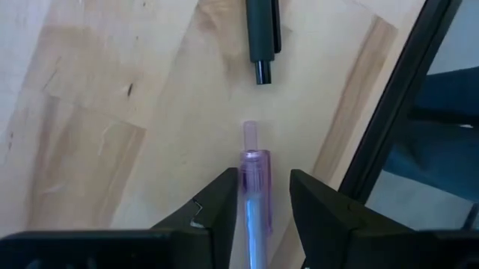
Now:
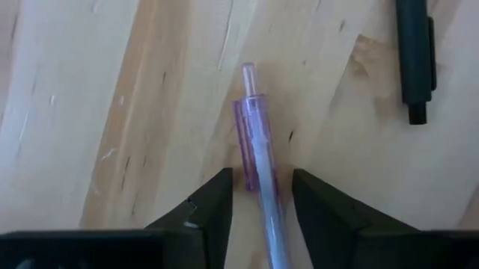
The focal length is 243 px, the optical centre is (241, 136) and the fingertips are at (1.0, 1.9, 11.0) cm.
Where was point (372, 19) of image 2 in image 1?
out of view
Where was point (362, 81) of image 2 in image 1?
[210, 36]
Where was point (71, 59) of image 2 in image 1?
out of view
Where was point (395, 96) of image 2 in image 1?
[245, 54]
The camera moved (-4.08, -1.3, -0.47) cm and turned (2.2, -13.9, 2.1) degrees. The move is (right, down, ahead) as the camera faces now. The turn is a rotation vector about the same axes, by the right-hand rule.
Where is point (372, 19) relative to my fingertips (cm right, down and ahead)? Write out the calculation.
Same point in image 1: out of view, so can't triangulate
Estimated depth ≈ 9.6 cm
Right of the camera = (x - centre x) × depth / focal length = (372 - 241) × 9.6 / 243 = 5.2 cm
Down from the camera = (y - centre y) × depth / focal length = (19 - 136) × 9.6 / 243 = -4.6 cm
From the fingertips = (right, down, depth) - fingertips = (5.2, -4.6, 9.6) - (1.0, 1.9, 11.0) = (4.2, -6.5, -1.4) cm
Would closing now pinch that exact spot? no
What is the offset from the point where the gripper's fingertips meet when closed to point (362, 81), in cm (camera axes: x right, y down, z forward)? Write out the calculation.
Same point in image 1: (210, 36)
Lens distortion: small
Without the rotation = (210, 36) rotated by (-2.2, 13.9, -2.1) degrees = (266, 47)
Shift in x = 266 - 362 = -96 px
Pixels from centre = 266 - 241 = 25 px
Depth = (focal length × move right - pixels from centre × move ahead) / shift = (243 × (-4.08) - 25 × (-0.47)) / (-96) = (-991.44 - (-11.75)) / (-96) = -979.69 / (-96) = 10.2 cm
Right of the camera = (x - centre x) × depth / focal length = (362 - 241) × 10.2 / 243 = 5.1 cm
Down from the camera = (y - centre y) × depth / focal length = (81 - 136) × 10.2 / 243 = -2.3 cm
From the fingertips = (right, down, depth) - fingertips = (5.1, -2.3, 10.2) - (1.0, 1.9, 11.0) = (4.1, -4.2, -0.8) cm
Would closing now pinch that exact spot? no
